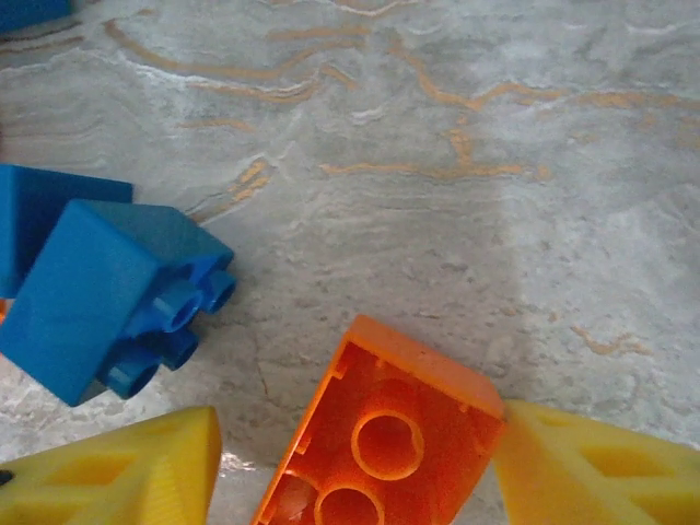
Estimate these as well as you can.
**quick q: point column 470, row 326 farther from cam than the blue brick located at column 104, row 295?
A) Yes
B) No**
A)

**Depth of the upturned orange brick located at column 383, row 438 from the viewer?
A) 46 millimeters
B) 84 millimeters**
B)

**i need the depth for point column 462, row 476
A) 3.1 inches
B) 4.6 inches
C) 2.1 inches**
A)

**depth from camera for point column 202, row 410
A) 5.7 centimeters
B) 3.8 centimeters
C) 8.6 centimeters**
C)

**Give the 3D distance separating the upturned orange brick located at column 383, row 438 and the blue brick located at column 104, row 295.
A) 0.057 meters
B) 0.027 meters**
A)

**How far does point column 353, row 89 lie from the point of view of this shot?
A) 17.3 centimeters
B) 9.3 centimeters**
B)

